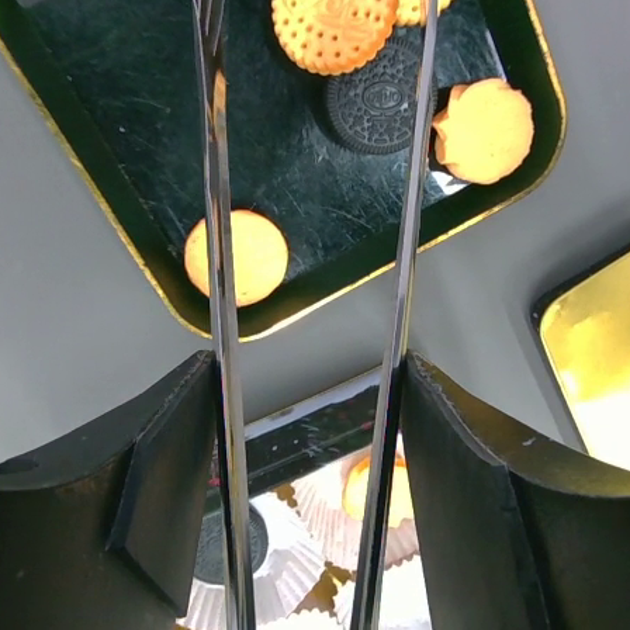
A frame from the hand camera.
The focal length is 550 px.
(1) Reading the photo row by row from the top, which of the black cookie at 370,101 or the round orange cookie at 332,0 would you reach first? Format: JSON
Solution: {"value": "the round orange cookie"}
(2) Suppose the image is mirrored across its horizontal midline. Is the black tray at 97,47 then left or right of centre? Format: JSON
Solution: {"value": "left"}
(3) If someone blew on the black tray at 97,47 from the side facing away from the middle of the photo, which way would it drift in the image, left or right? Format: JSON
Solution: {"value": "right"}
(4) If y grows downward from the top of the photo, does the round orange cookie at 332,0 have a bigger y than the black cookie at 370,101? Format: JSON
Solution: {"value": "no"}
